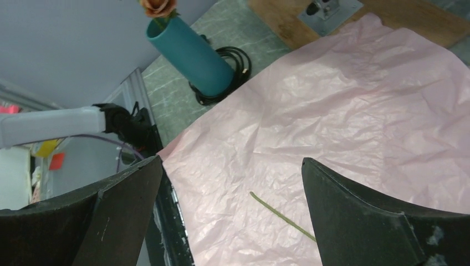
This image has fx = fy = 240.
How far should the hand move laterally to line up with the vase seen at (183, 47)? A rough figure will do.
Left 11 cm
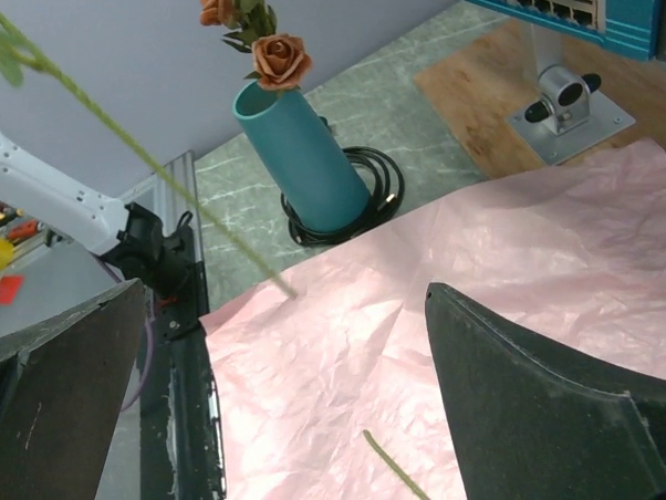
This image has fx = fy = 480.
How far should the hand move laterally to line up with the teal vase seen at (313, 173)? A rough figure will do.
Right 2 cm
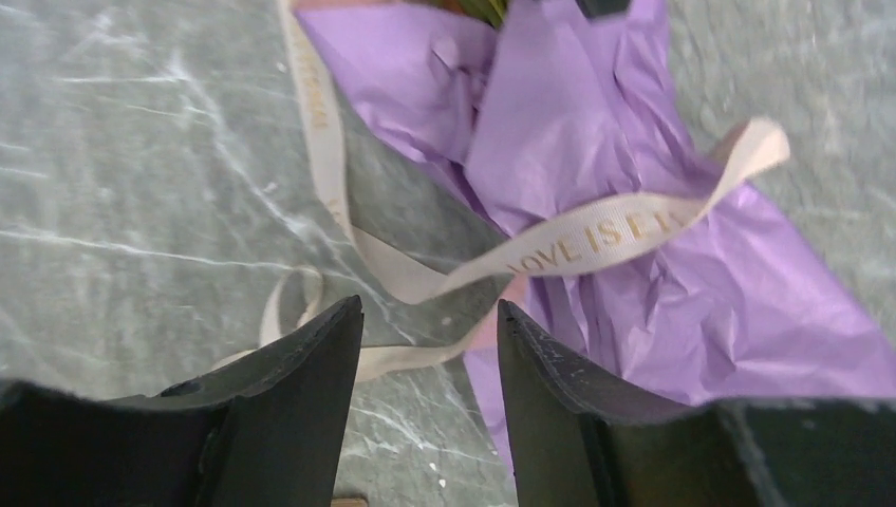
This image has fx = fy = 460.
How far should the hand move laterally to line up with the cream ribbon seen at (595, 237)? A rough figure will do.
Right 6 cm
